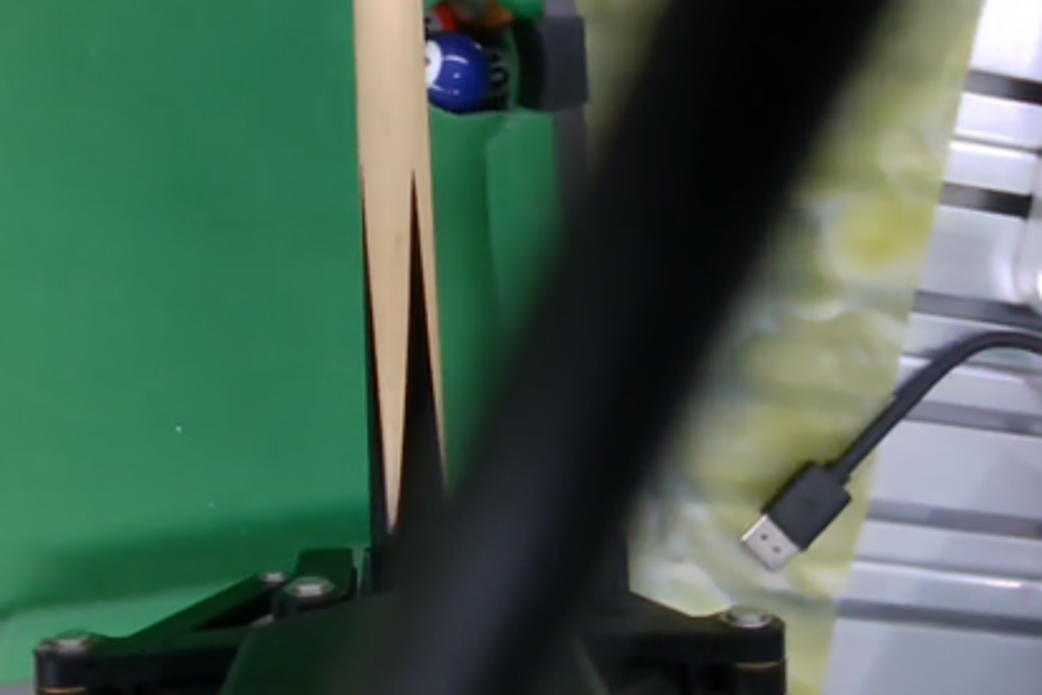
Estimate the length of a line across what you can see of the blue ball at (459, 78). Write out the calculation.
Actual span ~ 2.2 cm
Endpoints: (459, 36), (459, 112)
Span in the image = 112 - 36 = 76 px
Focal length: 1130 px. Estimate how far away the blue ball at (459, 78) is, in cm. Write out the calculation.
Distance from the camera = focal length * actual span / span in the image = 1130 * 2.2 / 76 = 32.7 cm
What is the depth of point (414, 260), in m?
0.167
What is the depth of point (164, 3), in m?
0.316
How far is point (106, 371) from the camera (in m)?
0.333
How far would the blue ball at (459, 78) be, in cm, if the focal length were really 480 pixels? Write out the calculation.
Distance from the camera = focal length * actual span / span in the image = 480 * 2.2 / 76 = 13.9 cm
